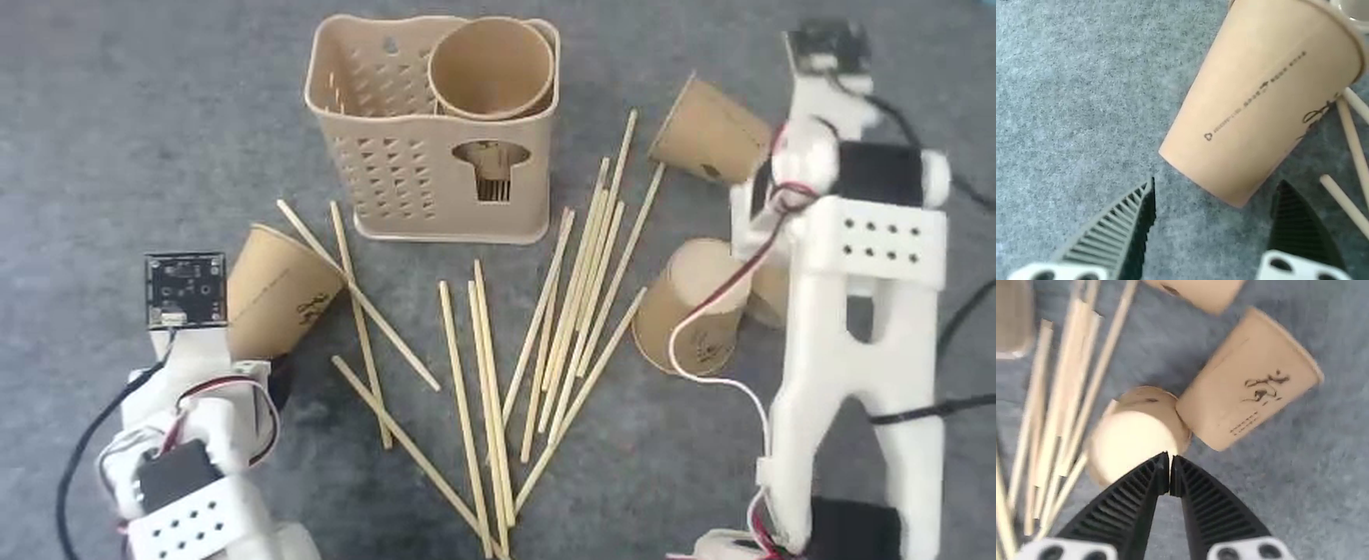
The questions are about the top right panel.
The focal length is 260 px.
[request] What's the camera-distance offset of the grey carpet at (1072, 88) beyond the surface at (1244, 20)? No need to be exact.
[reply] 0.10 metres
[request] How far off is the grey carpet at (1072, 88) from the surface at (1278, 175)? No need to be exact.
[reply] 0.16 metres
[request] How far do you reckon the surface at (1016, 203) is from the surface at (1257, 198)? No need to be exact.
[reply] 0.17 metres
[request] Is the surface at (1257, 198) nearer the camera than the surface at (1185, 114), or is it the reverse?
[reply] the surface at (1185, 114)
